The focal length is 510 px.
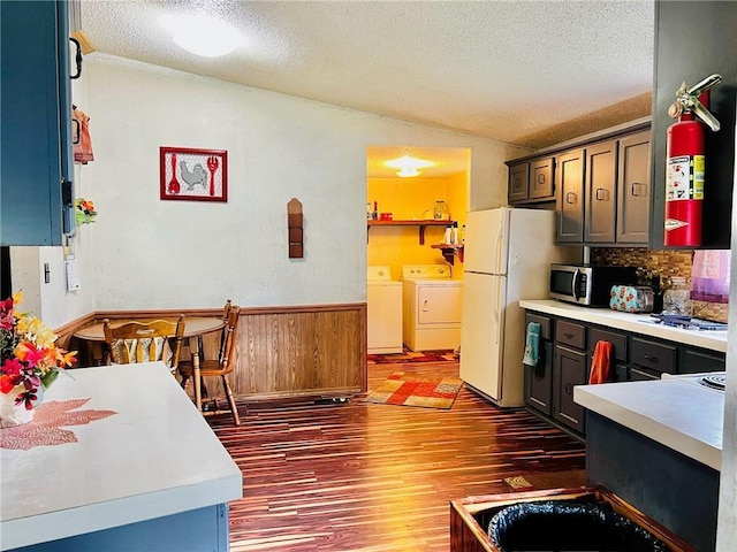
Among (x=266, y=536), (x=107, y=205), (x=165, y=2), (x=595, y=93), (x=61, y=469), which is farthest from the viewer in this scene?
(x=107, y=205)

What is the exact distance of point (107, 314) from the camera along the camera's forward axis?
154 inches

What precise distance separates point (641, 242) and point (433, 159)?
8.34 feet

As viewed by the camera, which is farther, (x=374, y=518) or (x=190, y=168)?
(x=190, y=168)

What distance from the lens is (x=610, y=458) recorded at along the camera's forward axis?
1.51 metres

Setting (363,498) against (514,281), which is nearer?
(363,498)

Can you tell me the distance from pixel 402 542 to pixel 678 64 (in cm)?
207

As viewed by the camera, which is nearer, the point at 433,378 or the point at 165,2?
the point at 165,2

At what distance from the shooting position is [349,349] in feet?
14.6

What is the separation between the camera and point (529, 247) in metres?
4.06

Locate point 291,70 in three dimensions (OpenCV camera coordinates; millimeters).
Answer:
(-538, -1445, 3607)

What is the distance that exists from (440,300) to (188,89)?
3765mm

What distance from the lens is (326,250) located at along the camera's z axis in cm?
439

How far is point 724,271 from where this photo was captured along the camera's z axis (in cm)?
294

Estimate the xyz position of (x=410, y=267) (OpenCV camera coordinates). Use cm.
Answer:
(57, -12, 695)

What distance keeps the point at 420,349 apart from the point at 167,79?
4079 mm

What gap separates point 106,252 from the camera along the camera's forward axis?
3.89 metres

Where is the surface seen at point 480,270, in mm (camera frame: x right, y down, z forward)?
(952, -44, 4352)

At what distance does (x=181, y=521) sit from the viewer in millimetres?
1049

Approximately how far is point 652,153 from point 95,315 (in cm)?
381

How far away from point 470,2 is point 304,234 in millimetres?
2405

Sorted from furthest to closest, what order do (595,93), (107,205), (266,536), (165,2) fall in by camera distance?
(107,205)
(595,93)
(165,2)
(266,536)

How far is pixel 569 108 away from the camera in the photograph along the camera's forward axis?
3.63m
